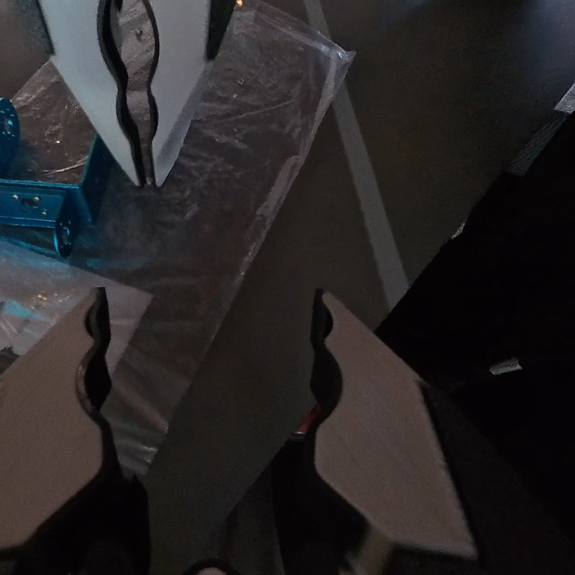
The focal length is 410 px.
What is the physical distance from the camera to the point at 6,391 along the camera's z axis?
76mm

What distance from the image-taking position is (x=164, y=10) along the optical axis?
0.151 meters

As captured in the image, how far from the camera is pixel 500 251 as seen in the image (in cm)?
22.6

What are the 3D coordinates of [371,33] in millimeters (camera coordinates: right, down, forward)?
(53, -175, 322)

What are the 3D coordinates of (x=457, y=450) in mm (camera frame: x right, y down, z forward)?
(30, 31, 79)

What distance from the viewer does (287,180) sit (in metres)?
0.234

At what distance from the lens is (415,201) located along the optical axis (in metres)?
0.242

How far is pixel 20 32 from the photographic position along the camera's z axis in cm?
26.5

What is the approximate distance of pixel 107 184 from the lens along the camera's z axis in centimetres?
21.0

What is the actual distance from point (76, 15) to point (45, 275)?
10.3 centimetres

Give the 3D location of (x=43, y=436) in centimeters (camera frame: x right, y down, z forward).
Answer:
(-4.6, 2.8, 6.8)

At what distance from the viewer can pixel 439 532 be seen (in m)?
0.064

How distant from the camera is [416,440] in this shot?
8.0cm

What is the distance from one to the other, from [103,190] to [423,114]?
0.200m
